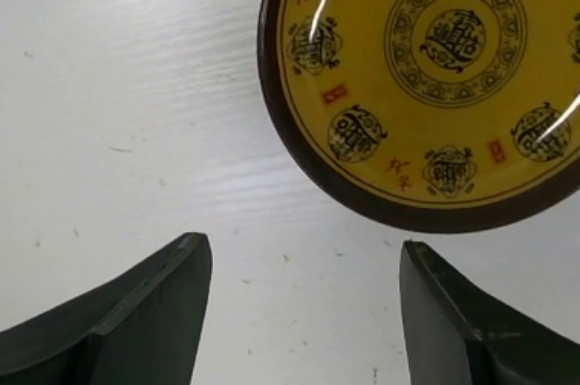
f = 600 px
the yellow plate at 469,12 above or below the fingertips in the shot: above
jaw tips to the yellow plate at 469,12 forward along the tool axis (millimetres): 111
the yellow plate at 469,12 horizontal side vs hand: right
